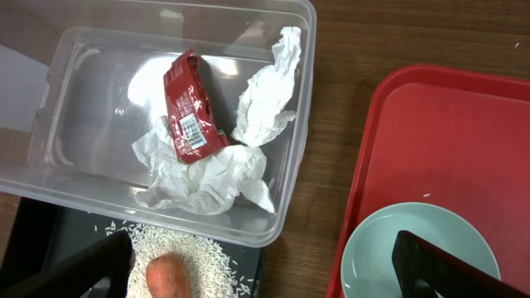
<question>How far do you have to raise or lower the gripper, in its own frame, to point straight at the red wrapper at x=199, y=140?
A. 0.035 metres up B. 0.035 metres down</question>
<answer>B. 0.035 metres down</answer>
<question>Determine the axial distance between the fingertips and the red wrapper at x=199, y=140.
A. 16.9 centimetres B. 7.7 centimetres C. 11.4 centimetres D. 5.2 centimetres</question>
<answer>A. 16.9 centimetres</answer>
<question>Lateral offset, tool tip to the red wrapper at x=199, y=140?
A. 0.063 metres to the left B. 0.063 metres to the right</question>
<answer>A. 0.063 metres to the left</answer>
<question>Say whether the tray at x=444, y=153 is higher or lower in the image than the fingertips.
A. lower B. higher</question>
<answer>B. higher</answer>
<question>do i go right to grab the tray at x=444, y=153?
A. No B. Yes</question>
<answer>B. Yes</answer>
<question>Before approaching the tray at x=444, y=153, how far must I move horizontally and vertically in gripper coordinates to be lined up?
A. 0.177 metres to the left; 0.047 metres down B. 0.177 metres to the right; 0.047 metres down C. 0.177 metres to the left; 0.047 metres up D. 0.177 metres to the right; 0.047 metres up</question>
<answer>B. 0.177 metres to the right; 0.047 metres down</answer>
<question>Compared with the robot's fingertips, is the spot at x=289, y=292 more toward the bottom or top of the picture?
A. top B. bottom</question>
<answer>B. bottom</answer>
